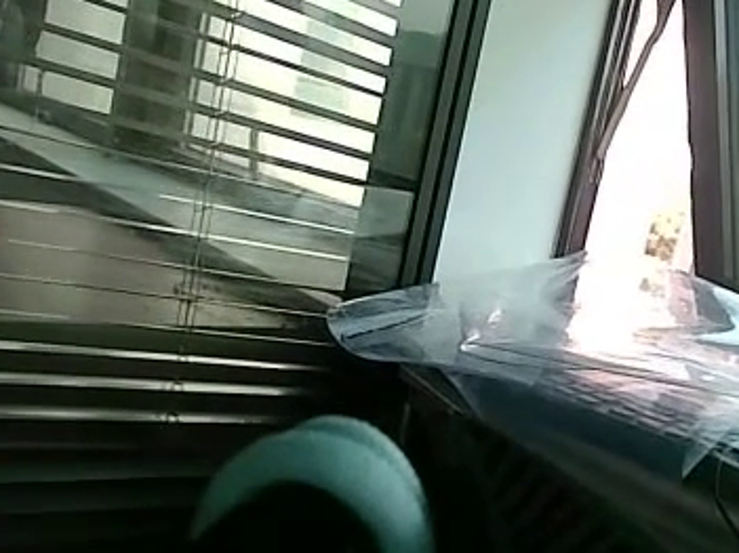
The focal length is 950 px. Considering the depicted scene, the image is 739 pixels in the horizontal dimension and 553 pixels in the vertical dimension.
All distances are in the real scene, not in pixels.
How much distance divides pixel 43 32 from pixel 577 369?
13.05 inches

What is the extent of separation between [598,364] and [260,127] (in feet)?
0.783

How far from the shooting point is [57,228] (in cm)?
52.3

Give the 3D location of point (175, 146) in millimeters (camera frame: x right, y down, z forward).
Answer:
(-106, -72, 540)

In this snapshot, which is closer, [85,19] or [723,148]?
[85,19]

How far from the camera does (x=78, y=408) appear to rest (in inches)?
21.94

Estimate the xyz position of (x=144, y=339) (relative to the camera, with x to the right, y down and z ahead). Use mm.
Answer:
(-128, 36, 564)

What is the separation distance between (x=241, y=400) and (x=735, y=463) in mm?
300

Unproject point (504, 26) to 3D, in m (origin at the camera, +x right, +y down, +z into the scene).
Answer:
(0.084, -0.157, 0.592)

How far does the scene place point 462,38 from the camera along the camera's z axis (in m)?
0.582

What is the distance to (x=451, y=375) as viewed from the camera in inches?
22.13

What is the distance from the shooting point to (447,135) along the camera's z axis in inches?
23.43

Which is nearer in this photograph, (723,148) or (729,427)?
(729,427)

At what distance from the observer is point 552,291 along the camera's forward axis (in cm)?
62.2

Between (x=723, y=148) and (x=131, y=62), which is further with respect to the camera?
(x=723, y=148)

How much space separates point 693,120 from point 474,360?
0.973 feet

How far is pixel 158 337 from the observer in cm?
56.8

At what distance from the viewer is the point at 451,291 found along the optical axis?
2.008 feet

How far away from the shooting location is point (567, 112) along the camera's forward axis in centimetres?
64.4

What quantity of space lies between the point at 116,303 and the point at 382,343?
150mm

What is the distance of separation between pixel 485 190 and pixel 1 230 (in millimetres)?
288
